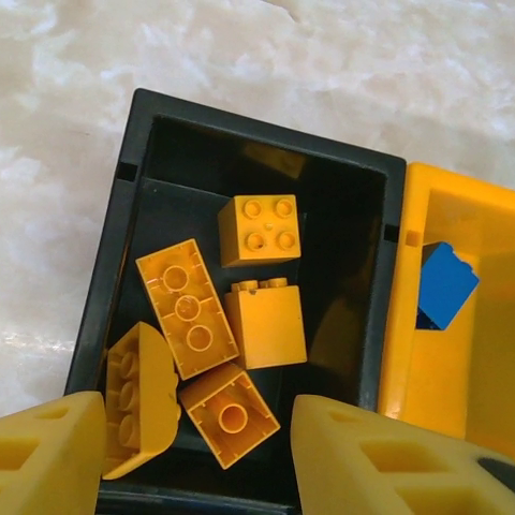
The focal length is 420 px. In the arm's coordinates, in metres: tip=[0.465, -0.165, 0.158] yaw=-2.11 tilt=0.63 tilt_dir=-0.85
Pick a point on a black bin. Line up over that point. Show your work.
Black bin: at (189, 156)
Spot straight below the gripper: (150, 368)
Offset right in the image ≈ 0.015 m
Offset up in the image ≈ 0.098 m
Image right, in the arm's axes = (cos(yaw), sin(yaw)) = (cos(-2.11), sin(-2.11)) = (-0.513, -0.858)
Image up, in the arm's axes = (-sin(yaw), cos(yaw)) = (0.858, -0.513)
Move = offset right × image right + offset up × image up = 0.015 × (-0.513, -0.858) + 0.098 × (0.858, -0.513) = (0.076, -0.063) m
New position = tip + move = (0.465, -0.165) + (0.076, -0.063) = (0.541, -0.228) m
Distance to move = √(0.076² + (-0.063)²) = 0.099 m
Lined up to begin with (within 0.02 m)? 0.099 ≥ 0.02, so no
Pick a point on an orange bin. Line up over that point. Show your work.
Orange bin: at (468, 381)
Spot straight below the gripper: (150, 368)
Offset right in the image ≈ 0.199 m
Offset up in the image ≈ -0.016 m
Image right, in the arm's axes = (cos(yaw), sin(yaw)) = (cos(-2.11), sin(-2.11)) = (-0.513, -0.858)
Image up, in the arm's axes = (-sin(yaw), cos(yaw)) = (0.858, -0.513)
Move = offset right × image right + offset up × image up = 0.199 × (-0.513, -0.858) + (-0.016) × (0.858, -0.513) = (-0.116, -0.163) m
New position = tip + move = (0.465, -0.165) + (-0.116, -0.163) = (0.349, -0.328) m
Distance to move = √((-0.116)² + (-0.163)²) = 0.200 m
Lined up to begin with (within 0.02 m)? 0.200 ≥ 0.02, so no
